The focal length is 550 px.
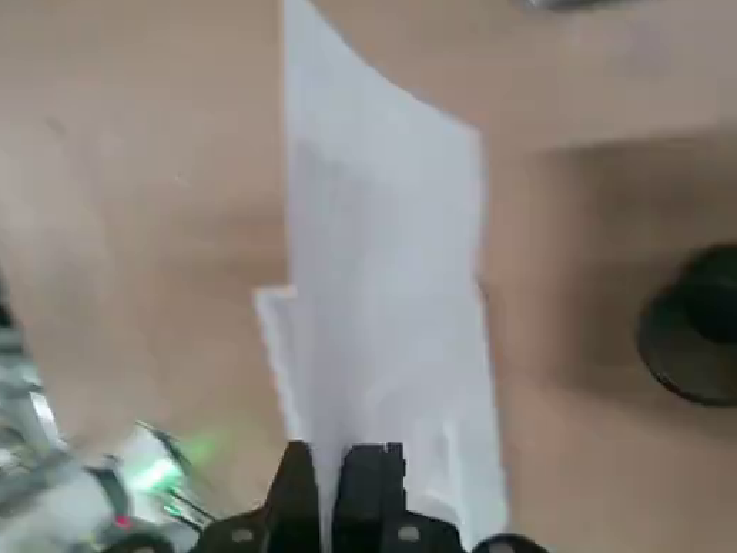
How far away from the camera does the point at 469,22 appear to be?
47.5cm

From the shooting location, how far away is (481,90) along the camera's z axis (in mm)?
487

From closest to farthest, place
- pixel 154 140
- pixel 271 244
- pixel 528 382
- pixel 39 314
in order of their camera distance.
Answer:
pixel 528 382, pixel 271 244, pixel 154 140, pixel 39 314

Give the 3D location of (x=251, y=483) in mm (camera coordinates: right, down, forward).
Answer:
(-214, 380, 996)

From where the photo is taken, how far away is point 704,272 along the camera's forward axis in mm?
361

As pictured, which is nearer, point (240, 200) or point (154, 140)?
point (240, 200)

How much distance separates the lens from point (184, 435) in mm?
1109

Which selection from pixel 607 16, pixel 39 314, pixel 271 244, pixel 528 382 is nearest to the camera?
pixel 607 16

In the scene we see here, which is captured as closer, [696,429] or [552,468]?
[696,429]

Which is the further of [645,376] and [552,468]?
[552,468]

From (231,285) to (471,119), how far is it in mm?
471

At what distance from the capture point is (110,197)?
3.232 feet

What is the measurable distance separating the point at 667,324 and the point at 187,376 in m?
0.843

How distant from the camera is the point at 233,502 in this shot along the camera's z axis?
3.513ft

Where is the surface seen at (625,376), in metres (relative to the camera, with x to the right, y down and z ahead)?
(0.228, 0.090, 0.481)

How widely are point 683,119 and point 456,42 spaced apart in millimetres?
198

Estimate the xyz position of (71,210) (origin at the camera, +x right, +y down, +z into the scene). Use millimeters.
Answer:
(-587, -131, 1103)

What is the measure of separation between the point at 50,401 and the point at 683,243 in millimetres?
1743

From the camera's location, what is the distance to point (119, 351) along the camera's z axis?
1.183 m

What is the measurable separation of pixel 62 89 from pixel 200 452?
714 millimetres

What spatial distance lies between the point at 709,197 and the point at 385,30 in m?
0.319

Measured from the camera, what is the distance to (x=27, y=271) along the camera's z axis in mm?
1385

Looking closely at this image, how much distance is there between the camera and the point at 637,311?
457mm
